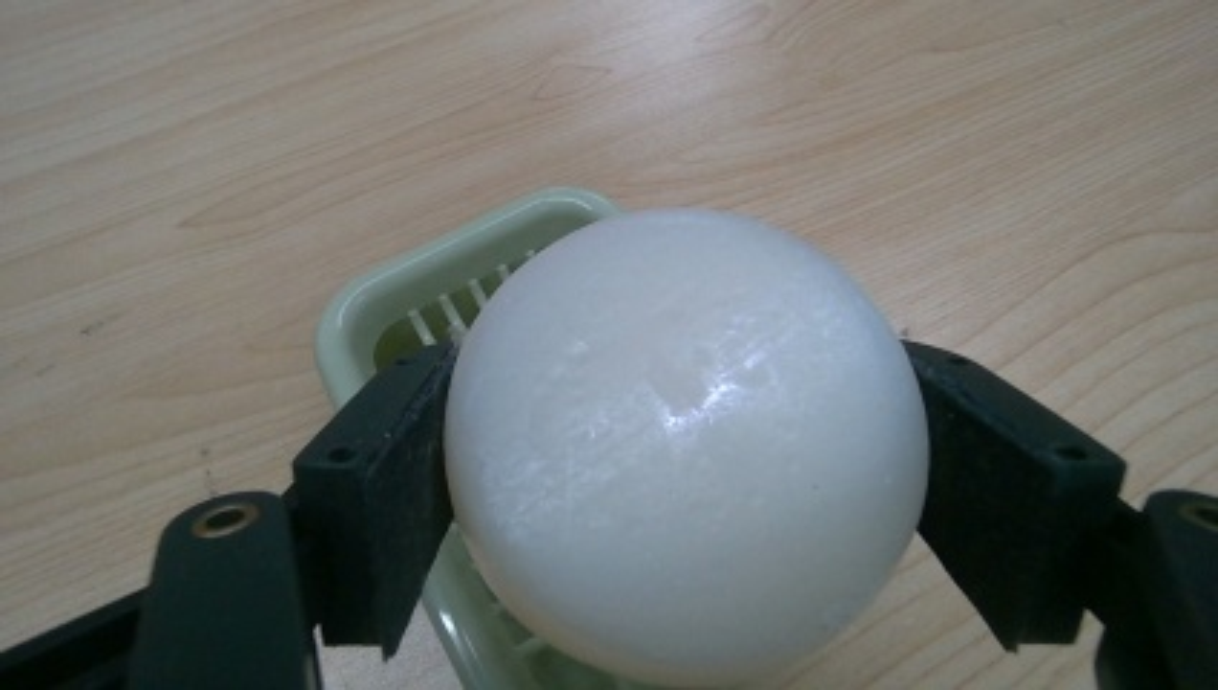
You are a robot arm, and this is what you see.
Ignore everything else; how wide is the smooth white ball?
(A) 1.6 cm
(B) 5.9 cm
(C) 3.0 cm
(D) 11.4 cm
(B) 5.9 cm

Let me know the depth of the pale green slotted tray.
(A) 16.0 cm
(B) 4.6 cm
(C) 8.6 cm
(A) 16.0 cm

